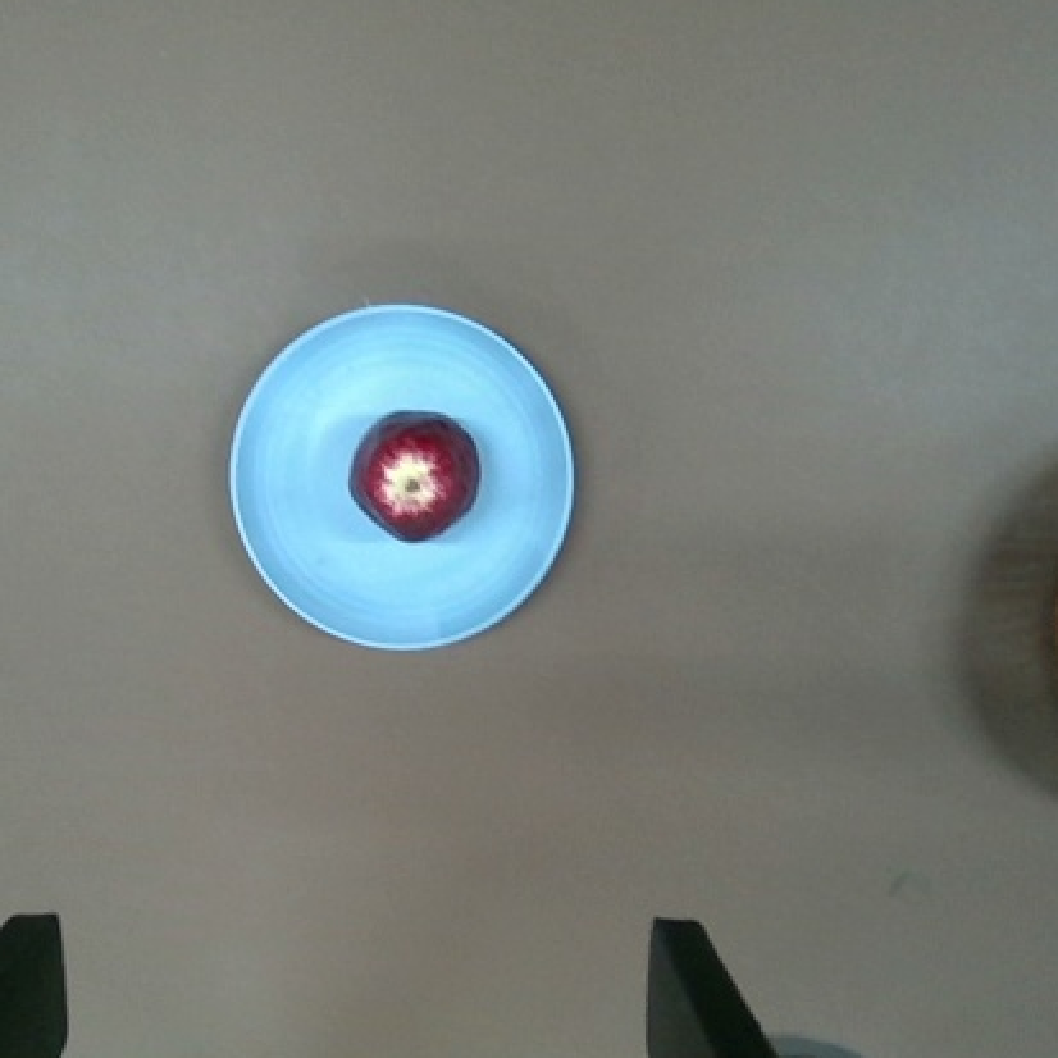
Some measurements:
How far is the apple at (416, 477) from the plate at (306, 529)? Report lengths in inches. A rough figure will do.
They're about 4 in apart.
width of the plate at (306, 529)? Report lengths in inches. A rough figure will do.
About 8 in, judging by the image.
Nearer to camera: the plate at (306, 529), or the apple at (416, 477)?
Going with the apple.
